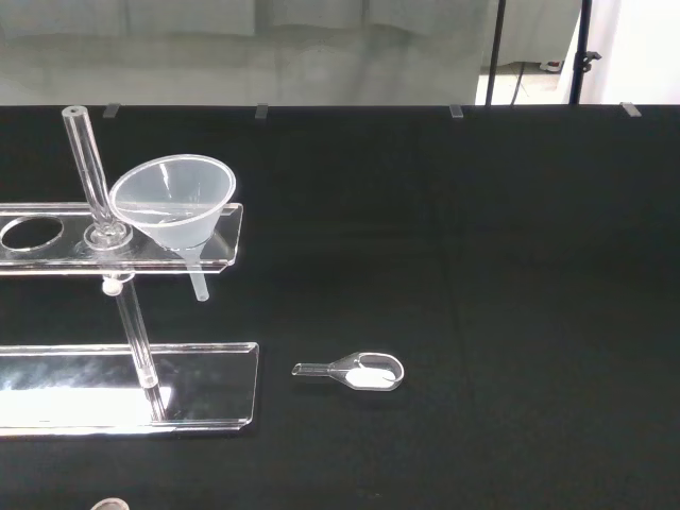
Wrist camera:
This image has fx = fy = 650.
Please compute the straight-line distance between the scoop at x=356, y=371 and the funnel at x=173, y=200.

Around 24.0 cm, point to point.

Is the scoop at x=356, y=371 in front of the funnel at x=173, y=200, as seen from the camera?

Nope.

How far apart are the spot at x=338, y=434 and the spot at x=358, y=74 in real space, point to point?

Looks like 98.8 cm.

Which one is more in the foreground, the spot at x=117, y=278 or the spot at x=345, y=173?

The closer one is the spot at x=117, y=278.

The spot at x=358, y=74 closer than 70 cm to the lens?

Nope.

